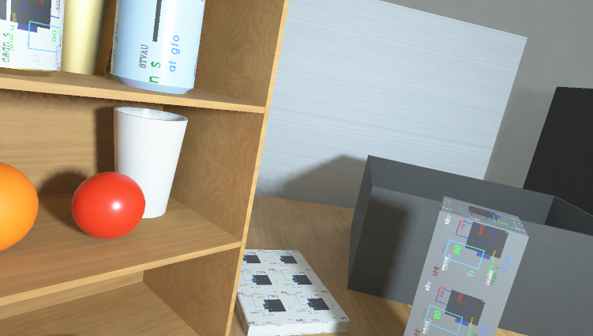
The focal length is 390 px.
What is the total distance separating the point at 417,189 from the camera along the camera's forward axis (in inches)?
33.92

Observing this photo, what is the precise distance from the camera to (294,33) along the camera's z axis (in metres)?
0.96

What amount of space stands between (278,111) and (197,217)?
0.61 metres

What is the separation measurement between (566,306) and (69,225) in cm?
65.0

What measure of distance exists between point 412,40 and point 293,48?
12.14 inches

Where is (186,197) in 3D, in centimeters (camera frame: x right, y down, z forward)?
(-12.4, 3.3, 44.2)

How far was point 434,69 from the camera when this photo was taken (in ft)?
3.37

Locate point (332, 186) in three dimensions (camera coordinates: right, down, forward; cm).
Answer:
(9.9, 5.2, 106.8)

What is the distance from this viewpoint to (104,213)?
1.009ft

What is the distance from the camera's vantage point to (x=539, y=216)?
832 millimetres

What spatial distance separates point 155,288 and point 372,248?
311mm

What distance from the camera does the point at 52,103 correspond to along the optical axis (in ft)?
1.25

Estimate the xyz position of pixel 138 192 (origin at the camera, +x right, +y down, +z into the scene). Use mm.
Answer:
(-133, 21, 331)

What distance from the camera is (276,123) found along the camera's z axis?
1.00 metres

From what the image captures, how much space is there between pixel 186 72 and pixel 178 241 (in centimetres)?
15.2

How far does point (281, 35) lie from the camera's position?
1.127 feet

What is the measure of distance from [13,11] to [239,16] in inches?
7.69

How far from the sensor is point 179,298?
46.0cm

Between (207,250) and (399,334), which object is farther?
(399,334)
